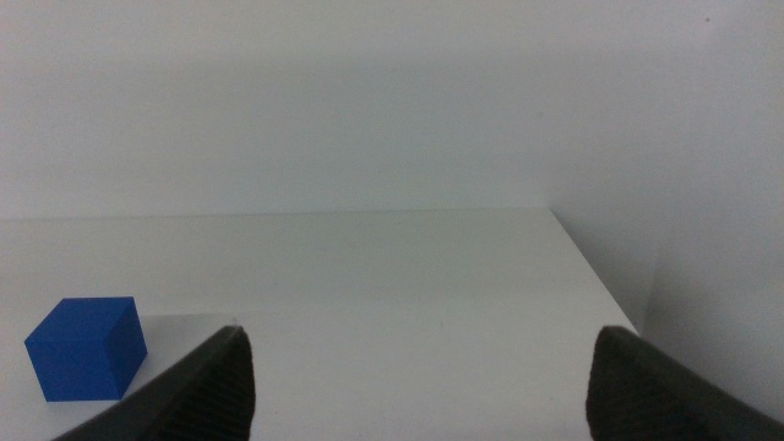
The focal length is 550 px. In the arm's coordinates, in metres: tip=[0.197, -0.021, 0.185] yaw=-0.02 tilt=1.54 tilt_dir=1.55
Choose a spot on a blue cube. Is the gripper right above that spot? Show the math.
Blue cube: pixel (85, 349)
Going straight down, the gripper lands: below the image
Gap right in the image ≈ -0.203 m
Gap up in the image ≈ 0.196 m
Image right, in the arm's axes = (cos(yaw), sin(yaw)) = (cos(-0.02), sin(-0.02)) = (1.000, -0.020)
Image up, in the arm's axes = (-sin(yaw), cos(yaw)) = (0.020, 1.000)
Move = gap right * image right + gap up * image up = -0.203 * (1.000, -0.020) + 0.196 * (0.020, 1.000) = (-0.199, 0.200) m
New position = tip + move = (0.197, -0.021) + (-0.199, 0.200) = (-0.002, 0.179) m
Length of the move = sqrt((-0.199)^2 + 0.200^2) = 0.282 m
Lined up (within 0.02 m)? 0.282 >= 0.02, so no
